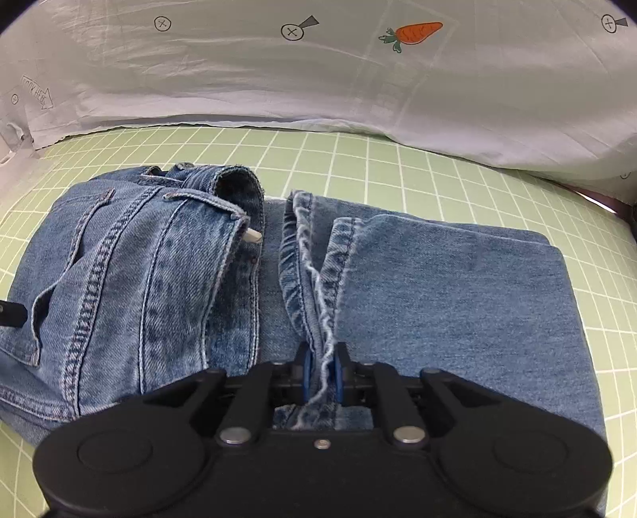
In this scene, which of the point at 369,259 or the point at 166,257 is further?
the point at 369,259

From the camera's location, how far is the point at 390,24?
23.2 cm

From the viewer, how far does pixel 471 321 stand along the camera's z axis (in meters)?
0.179

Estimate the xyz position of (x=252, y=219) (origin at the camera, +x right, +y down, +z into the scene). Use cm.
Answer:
(-5.4, -4.2, 21.1)

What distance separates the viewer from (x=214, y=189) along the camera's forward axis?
17.9 cm

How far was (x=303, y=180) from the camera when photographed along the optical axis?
279mm

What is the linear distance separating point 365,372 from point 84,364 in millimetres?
135

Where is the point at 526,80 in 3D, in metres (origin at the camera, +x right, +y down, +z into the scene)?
(0.242, -0.235, 0.235)

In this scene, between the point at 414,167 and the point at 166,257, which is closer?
the point at 166,257

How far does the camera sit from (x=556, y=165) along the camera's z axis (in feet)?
0.983

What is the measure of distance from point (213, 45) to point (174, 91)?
3.99 inches

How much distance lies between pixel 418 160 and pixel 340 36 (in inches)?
7.04

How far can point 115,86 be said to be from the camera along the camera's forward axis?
320 mm

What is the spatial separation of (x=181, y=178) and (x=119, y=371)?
0.468 feet

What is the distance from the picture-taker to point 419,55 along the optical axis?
260 mm

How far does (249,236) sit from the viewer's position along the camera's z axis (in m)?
0.184

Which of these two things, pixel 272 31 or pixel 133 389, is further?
pixel 272 31

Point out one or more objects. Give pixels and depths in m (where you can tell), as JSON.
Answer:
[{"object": "frayed leg hems", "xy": [323, 319]}, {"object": "waistband", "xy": [239, 191], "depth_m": 0.205}]
